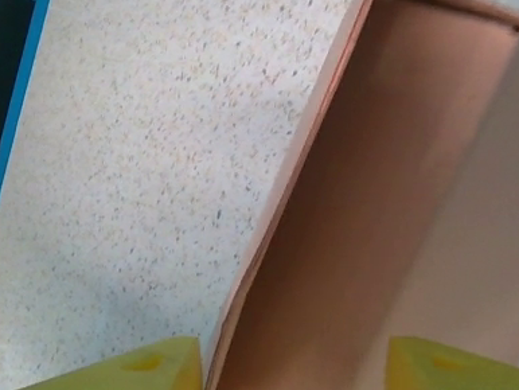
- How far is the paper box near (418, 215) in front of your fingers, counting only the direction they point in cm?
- 1.7 centimetres
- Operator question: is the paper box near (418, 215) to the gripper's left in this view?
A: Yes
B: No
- B
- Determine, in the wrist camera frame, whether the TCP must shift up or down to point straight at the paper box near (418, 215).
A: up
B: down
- A
